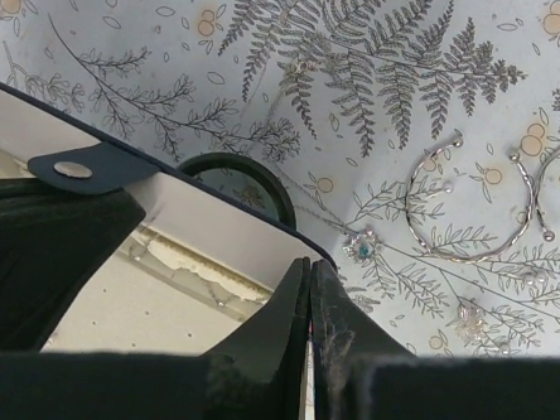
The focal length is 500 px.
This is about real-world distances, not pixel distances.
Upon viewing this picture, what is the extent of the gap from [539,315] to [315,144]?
15.2cm

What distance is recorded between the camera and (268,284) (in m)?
0.157

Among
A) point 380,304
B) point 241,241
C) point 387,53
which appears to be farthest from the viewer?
point 380,304

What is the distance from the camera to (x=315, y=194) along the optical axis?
0.887ft

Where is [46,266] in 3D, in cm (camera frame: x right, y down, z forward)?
(-6.2, 1.5, 13.5)

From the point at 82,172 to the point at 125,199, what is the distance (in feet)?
0.047

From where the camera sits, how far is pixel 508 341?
0.262 meters

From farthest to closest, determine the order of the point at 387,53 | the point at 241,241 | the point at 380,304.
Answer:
the point at 380,304 → the point at 387,53 → the point at 241,241

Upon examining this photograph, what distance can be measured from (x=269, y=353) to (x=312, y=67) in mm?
206

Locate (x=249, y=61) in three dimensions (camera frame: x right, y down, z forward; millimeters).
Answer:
(-16, -80, 266)

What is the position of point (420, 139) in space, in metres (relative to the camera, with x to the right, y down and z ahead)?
(0.074, -0.037, 0.254)

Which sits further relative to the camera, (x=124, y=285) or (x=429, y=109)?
(x=124, y=285)

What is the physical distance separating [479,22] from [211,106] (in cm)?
14.7

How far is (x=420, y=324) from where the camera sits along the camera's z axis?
10.64 inches

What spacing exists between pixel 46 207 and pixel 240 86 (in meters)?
0.158

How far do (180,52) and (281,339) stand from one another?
22.3 centimetres

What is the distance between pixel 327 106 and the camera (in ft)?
0.857

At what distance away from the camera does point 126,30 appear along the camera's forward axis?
277mm

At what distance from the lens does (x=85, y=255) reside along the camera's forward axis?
14.4cm

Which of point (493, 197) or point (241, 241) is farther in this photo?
point (493, 197)

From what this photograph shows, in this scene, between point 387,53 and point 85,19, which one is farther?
point 85,19

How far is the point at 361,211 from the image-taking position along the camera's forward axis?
0.875 ft

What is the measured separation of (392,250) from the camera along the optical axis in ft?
0.875
